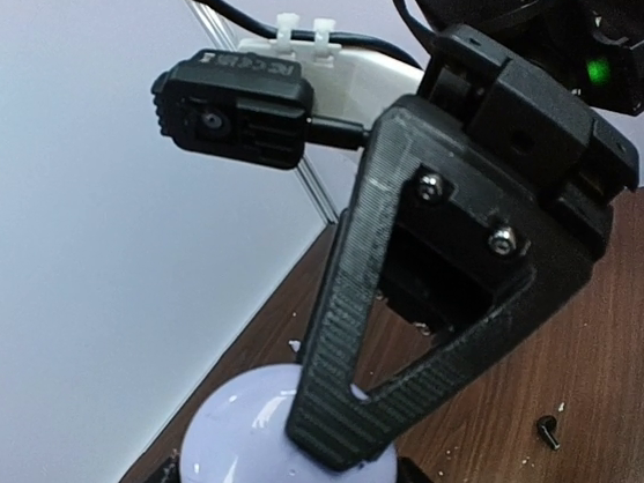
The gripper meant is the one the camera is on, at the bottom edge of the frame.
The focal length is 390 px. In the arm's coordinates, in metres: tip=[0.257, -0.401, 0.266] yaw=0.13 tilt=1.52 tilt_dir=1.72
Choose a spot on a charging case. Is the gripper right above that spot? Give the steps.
Charging case: at (252, 474)
Where the gripper would land: (288, 478)
Gap right in the image ≈ 0.004 m
Gap up in the image ≈ -0.012 m
Image right, in the arm's axes = (cos(yaw), sin(yaw)) = (cos(0.13), sin(0.13)) = (0.992, 0.130)
Image up, in the arm's axes = (-sin(yaw), cos(yaw)) = (-0.130, 0.992)
Move = gap right * image right + gap up * image up = 0.004 * (0.992, 0.130) + (-0.012) * (-0.130, 0.992) = (0.006, -0.011) m
New position = tip + move = (0.257, -0.401) + (0.006, -0.011) = (0.263, -0.412) m
Length of the move = sqrt(0.006^2 + (-0.011)^2) = 0.013 m
Lined up (within 0.02 m)? 0.013 < 0.02, so yes
